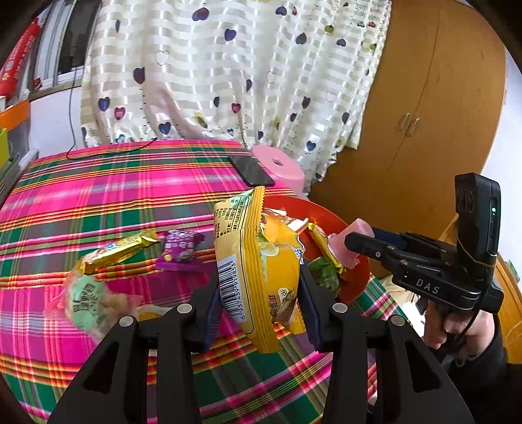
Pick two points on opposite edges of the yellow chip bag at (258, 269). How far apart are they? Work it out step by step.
Actual span ~ 4.2 cm
Edges: (218, 274), (299, 265)
Apparent span = sqrt((299 - 218)**2 + (274 - 265)**2) = 81 px
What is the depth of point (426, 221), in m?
0.665
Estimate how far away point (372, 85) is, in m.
0.734
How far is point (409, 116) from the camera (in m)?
0.631
